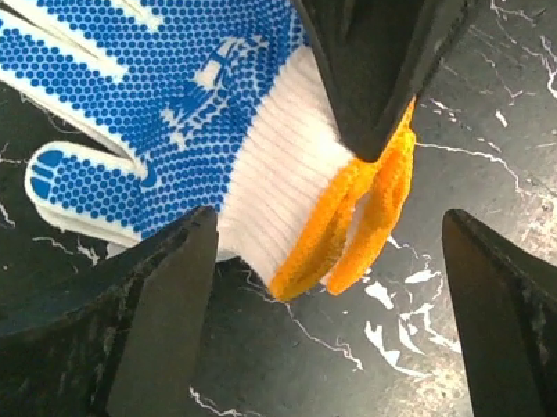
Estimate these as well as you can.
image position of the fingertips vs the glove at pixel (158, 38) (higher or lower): lower
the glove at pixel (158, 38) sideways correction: 7.8 centimetres left
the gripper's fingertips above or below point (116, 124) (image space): below
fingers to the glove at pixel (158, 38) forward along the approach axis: 11.5 centimetres
